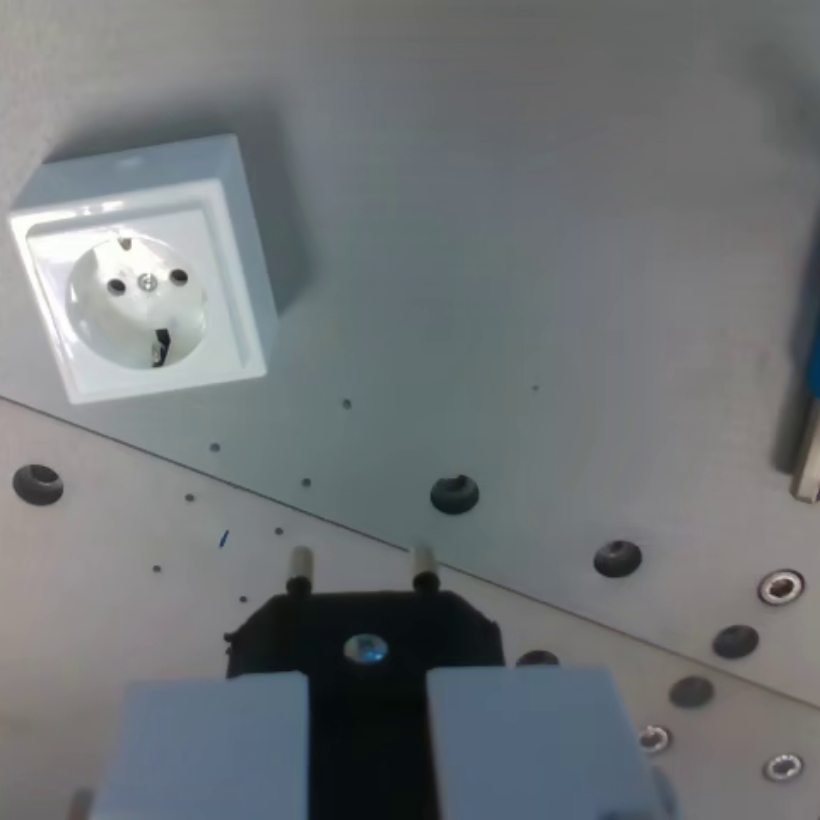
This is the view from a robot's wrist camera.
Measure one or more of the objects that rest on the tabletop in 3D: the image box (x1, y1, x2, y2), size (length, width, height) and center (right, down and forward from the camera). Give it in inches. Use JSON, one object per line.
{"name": "white power socket", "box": [10, 135, 277, 403], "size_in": [2.4, 2.4, 2.0], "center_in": [-3.0, -1.8, 12.2]}

